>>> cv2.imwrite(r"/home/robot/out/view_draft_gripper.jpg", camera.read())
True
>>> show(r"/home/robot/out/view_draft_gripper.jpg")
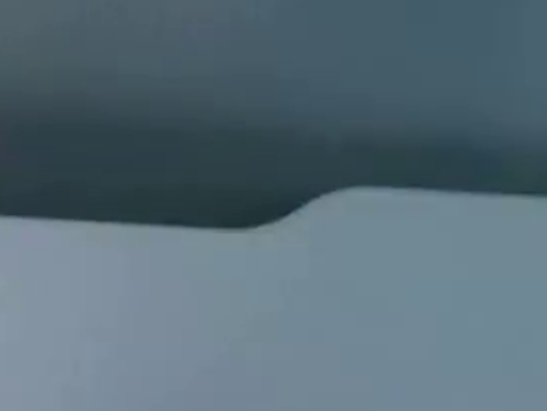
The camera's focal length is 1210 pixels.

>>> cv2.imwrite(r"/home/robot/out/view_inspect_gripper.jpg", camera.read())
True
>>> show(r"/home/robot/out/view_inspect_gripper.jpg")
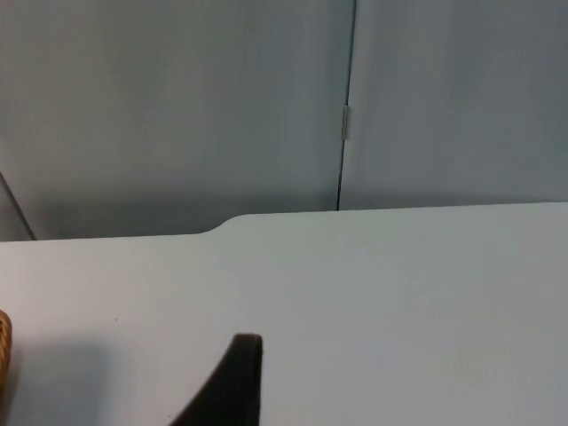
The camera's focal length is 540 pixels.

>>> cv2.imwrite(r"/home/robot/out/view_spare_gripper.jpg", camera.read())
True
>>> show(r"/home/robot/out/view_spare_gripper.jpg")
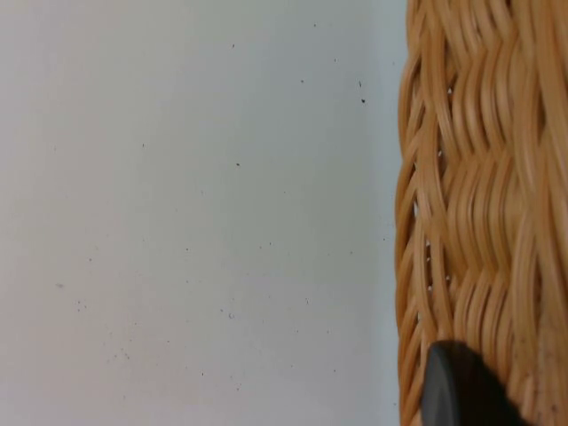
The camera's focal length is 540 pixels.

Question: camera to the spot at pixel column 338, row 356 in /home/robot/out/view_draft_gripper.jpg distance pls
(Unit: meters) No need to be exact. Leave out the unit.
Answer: 0.52

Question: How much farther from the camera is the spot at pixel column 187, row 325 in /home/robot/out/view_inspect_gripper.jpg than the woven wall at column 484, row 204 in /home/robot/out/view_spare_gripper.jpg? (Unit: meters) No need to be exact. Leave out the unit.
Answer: 0.46

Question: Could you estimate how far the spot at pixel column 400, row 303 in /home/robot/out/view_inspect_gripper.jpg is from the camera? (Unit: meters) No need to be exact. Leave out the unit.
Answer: 0.57

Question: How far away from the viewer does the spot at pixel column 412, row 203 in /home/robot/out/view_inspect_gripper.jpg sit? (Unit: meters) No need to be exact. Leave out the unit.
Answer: 0.69

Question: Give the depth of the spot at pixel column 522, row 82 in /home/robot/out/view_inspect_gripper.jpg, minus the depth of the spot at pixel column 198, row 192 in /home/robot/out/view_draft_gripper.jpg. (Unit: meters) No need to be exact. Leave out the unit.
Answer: -0.09

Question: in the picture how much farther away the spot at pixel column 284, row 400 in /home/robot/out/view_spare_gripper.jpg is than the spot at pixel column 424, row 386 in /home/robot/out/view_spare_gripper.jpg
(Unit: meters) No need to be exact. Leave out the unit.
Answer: 0.19

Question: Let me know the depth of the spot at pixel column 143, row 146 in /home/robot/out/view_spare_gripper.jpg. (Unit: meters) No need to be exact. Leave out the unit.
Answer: 0.28

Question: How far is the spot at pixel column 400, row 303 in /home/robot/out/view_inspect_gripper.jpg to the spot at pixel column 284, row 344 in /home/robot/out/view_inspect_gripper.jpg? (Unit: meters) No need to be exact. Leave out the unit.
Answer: 0.13

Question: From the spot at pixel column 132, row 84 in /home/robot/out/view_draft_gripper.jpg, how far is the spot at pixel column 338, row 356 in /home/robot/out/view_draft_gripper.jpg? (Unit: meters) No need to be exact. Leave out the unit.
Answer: 0.16

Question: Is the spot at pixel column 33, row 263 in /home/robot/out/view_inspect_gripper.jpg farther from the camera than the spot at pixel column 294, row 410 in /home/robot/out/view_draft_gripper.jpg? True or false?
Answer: True.

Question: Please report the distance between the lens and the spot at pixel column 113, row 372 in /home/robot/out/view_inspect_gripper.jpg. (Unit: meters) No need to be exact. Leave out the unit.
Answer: 0.53

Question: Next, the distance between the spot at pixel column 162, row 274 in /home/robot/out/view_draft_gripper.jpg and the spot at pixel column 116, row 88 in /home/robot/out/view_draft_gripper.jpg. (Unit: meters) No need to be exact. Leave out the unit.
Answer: 0.09

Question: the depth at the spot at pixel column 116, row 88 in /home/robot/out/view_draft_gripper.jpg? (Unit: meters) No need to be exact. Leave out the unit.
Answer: 0.58

